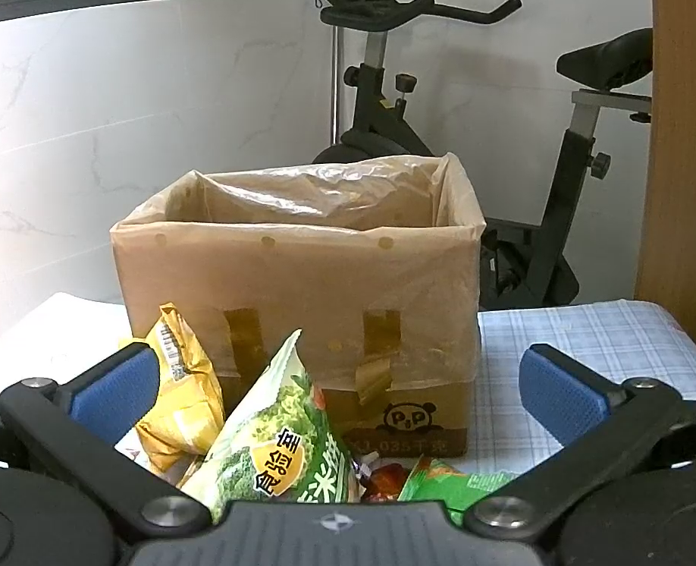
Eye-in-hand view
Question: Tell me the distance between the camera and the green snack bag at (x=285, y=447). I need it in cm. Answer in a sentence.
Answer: Seen from the camera, the green snack bag at (x=285, y=447) lies at a depth of 31.1 centimetres.

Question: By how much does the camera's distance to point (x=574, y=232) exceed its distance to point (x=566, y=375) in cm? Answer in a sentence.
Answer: The additional distance from the camera to point (x=574, y=232), beyond point (x=566, y=375), is 129.9 centimetres.

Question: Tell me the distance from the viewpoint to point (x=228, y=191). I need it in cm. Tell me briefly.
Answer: Point (x=228, y=191) lies at roughly 60.2 centimetres from the camera.

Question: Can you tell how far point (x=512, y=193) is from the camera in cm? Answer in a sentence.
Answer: From the viewpoint of this photo, point (x=512, y=193) is 153.9 centimetres away.

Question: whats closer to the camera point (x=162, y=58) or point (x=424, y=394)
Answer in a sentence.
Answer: Of point (x=162, y=58) and point (x=424, y=394), the shallower in depth is point (x=424, y=394).

